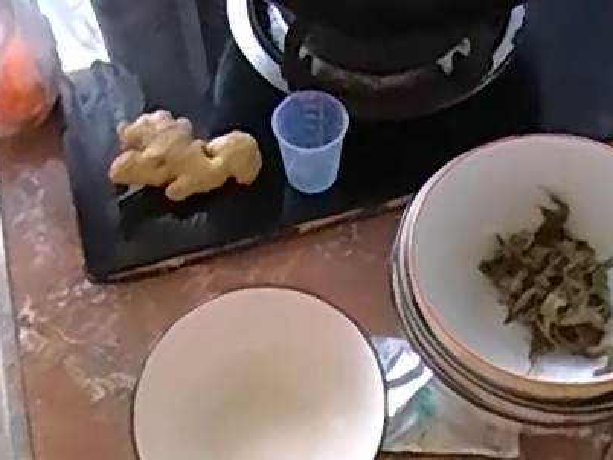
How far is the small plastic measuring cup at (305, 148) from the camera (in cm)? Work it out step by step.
Endpoints: (309, 90), (309, 194)
Physical span ≈ 6.5 cm
Span in the image = 194 − 90 = 104 px
Focal length ≈ 860 px
Distance = focal length × physical span ÷ span in the image = 860 × 6.5 ÷ 104 = 53.8 cm
